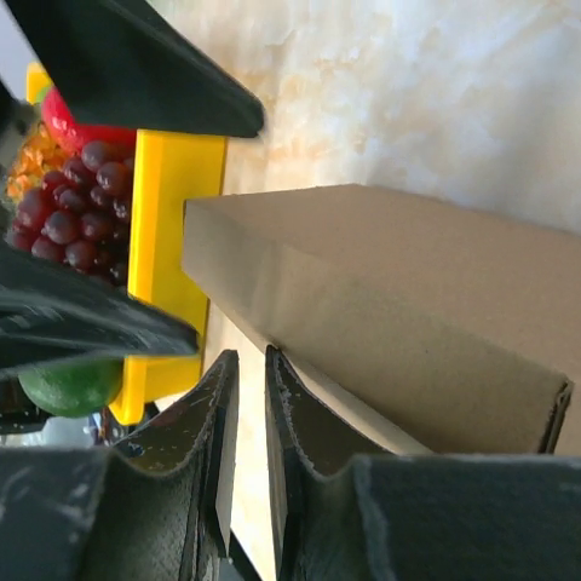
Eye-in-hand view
To tow the yellow tray at pixel (179, 168) further from the centre of the photo, which side of it should the rope be tied to, right or left? -> Left.
With the camera's leftward direction counted as positive, is the sideways correction the gripper needs to line up with the green fruit at pixel (68, 390) negative or positive? -> Positive.
Which half of the frame is the worse place to drop a tool that must not touch the green fruit at pixel (68, 390), right or left? -> Left.
